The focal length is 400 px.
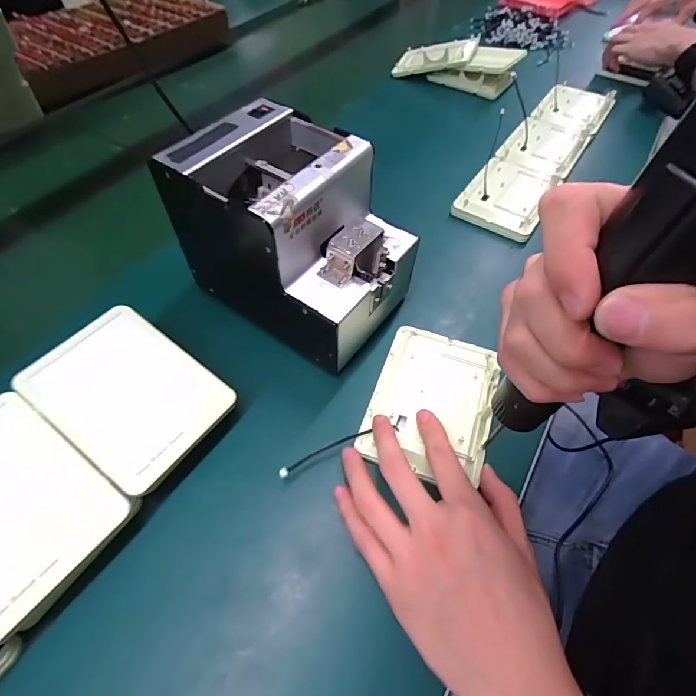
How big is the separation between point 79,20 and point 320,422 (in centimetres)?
94.8

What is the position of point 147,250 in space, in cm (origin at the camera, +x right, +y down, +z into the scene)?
(-23.9, -11.6, 47.6)

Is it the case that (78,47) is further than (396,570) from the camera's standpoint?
Yes

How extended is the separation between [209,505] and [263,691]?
119mm

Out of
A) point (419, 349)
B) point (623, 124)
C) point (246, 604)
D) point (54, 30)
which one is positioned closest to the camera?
point (246, 604)

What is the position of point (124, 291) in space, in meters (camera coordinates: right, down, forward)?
(-0.269, -0.068, 0.481)

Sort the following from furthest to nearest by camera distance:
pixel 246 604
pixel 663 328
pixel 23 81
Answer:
pixel 23 81 → pixel 246 604 → pixel 663 328

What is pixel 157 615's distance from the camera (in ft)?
0.853

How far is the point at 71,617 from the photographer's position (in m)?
0.258

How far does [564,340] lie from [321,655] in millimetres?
244

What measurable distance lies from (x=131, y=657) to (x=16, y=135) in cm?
71.7

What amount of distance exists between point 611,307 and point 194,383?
0.281m

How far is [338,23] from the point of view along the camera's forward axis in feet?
3.476

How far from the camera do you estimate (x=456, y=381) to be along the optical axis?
34.6 cm

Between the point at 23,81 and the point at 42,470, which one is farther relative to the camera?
the point at 23,81

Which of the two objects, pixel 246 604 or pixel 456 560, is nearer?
pixel 456 560

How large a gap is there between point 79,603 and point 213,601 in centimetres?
8.6

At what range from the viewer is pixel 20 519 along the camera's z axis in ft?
0.848

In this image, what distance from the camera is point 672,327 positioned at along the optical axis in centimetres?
14.0

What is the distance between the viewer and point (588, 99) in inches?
24.94

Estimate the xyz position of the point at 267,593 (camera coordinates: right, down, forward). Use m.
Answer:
(-0.055, 0.167, 0.272)

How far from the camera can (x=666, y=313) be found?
5.52 inches

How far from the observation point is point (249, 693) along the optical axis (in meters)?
0.241
